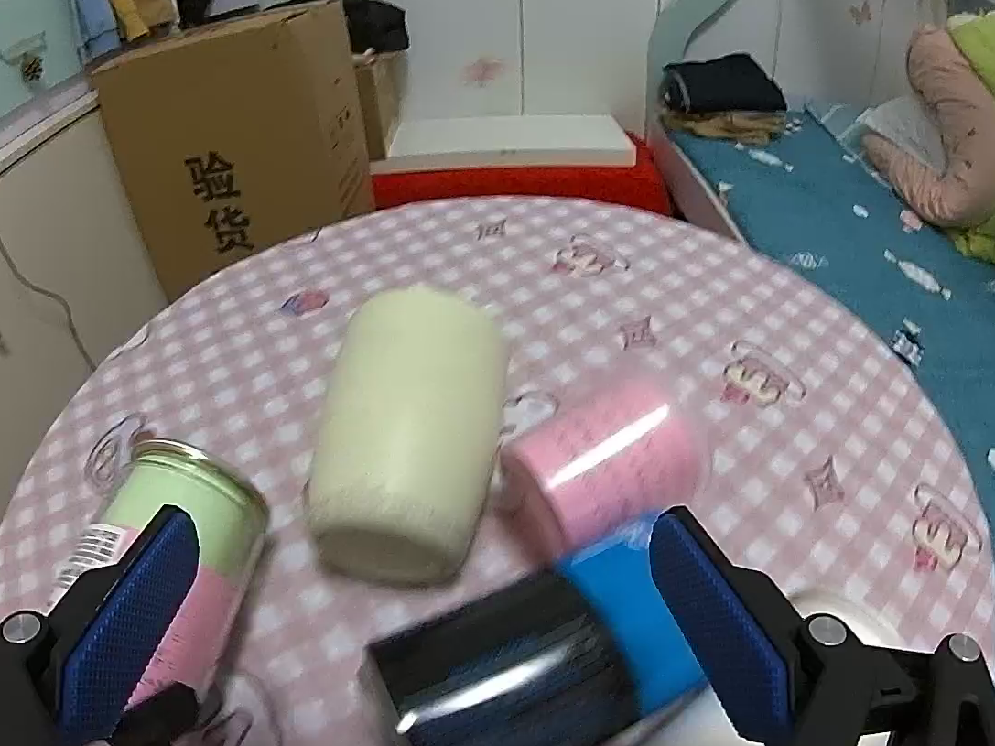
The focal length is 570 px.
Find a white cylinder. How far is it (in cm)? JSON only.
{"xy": [417, 388], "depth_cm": 20.9}
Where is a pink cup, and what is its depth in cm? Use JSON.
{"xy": [621, 454], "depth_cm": 19.4}
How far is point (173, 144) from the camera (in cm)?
94.3
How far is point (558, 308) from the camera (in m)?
0.347
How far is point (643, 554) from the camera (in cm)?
15.4
